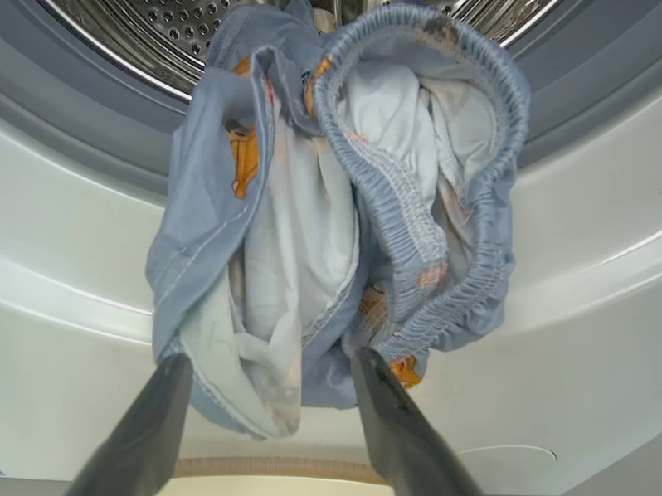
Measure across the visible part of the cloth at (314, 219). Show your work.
Physical size ≈ 11.4 cm
Edges: (168, 204), (510, 240)
Size in the image = √((510 − 168)² + (240 − 204)²) = 344 px
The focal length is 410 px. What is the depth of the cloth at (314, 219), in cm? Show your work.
Distance from the camera = focal length × physical size ÷ size in the image = 410 × 11.4 ÷ 344 = 13.6 cm
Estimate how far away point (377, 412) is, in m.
0.083
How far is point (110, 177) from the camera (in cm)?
16.3
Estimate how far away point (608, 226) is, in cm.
16.8
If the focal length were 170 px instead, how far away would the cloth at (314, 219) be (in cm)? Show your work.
Distance from the camera = focal length × physical size ÷ size in the image = 170 × 11.4 ÷ 344 = 5.6 cm
